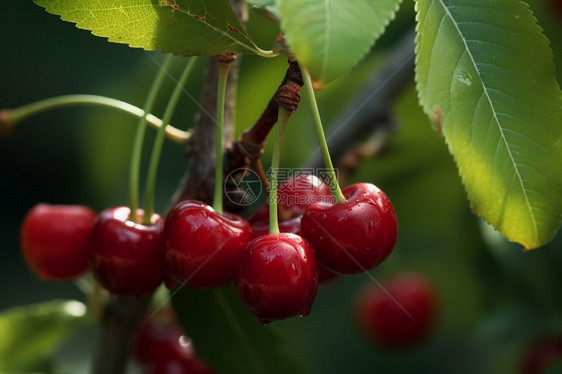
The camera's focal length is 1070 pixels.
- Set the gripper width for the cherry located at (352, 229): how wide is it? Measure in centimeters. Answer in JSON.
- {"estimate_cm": 2.1}
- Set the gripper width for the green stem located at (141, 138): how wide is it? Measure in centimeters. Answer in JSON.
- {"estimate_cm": 0.2}
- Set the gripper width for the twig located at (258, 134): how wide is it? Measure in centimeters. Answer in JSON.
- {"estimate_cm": 0.5}
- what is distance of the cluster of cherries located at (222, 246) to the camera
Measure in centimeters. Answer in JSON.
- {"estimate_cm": 25.4}
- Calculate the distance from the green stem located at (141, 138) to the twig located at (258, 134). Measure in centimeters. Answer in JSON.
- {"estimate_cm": 3.6}
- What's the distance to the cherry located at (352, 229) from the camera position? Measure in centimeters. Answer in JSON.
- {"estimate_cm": 25.2}
